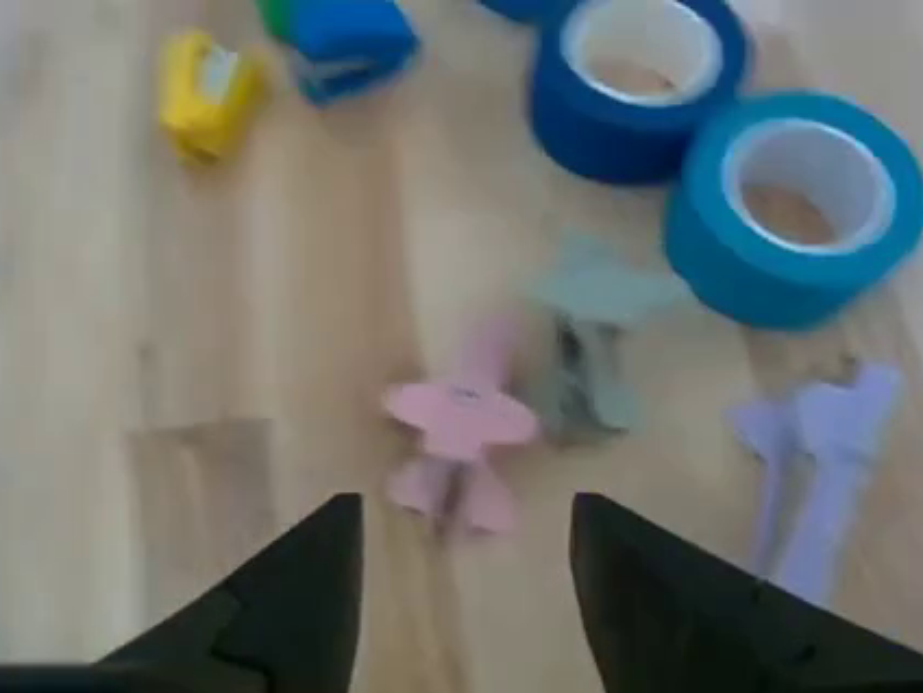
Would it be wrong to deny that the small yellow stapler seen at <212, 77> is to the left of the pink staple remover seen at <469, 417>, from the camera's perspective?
yes
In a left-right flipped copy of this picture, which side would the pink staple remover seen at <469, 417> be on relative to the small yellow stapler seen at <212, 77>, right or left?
left
